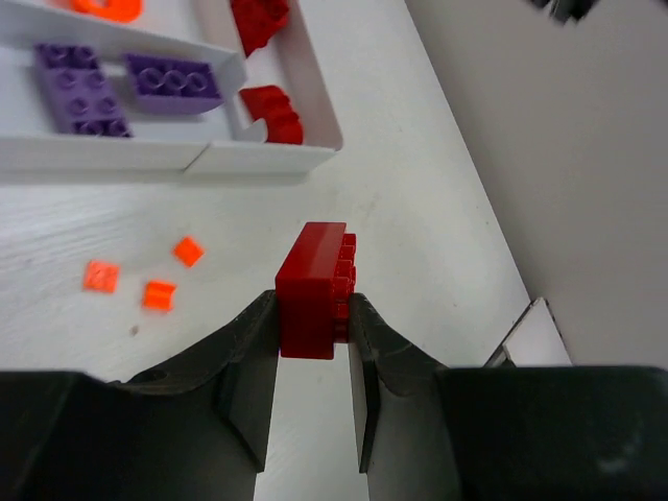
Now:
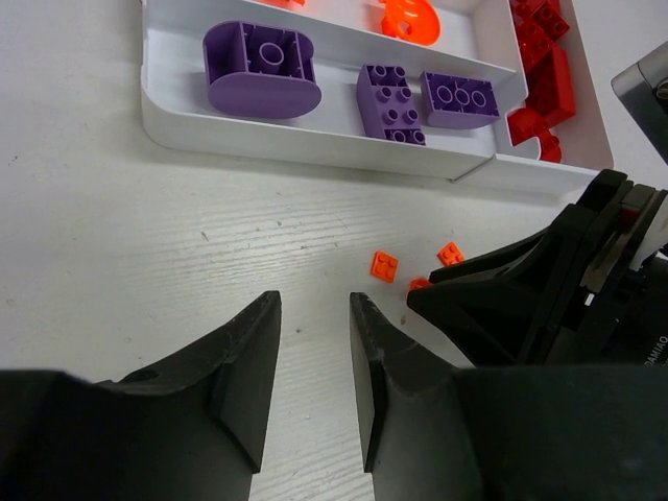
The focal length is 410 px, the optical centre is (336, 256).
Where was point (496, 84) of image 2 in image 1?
[217, 65]
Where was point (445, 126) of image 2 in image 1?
[163, 113]
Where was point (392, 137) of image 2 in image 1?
[83, 130]
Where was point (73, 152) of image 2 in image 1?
out of view
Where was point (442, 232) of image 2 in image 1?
[175, 227]
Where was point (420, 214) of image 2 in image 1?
[144, 211]
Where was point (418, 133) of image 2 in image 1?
[118, 123]
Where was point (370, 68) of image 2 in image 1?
[40, 49]
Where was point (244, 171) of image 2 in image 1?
out of view
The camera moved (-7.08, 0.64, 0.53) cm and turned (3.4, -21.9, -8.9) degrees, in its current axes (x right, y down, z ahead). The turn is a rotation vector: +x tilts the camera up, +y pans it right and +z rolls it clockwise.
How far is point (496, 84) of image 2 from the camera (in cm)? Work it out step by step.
Match in image 1: (217, 65)
Lens distortion: small
With the camera's turn undone = (217, 65) rotated by (-3.4, 21.9, 8.9) degrees = (405, 94)
Disparity in x = 405 - 496 = -91 px
Pixels from centre = 405 - 336 = 69 px
Depth = (focal length * move right - pixels from centre * move ahead) / disparity = (410 * (-7.08) - 69 * 0.53) / (-91) = (-2902.8 - 36.57) / (-91) = -2939.37 / (-91) = 32.3 cm
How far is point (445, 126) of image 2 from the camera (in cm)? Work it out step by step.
Match in image 1: (163, 113)
Lens distortion: small
With the camera's turn undone = (163, 113) rotated by (-3.4, 21.9, 8.9) degrees = (350, 138)
Disparity in x = 350 - 445 = -95 px
Pixels from centre = 350 - 336 = 14 px
Depth = (focal length * move right - pixels from centre * move ahead) / disparity = (410 * (-7.08) - 14 * 0.53) / (-95) = (-2902.8 - 7.42) / (-95) = -2910.22 / (-95) = 30.6 cm
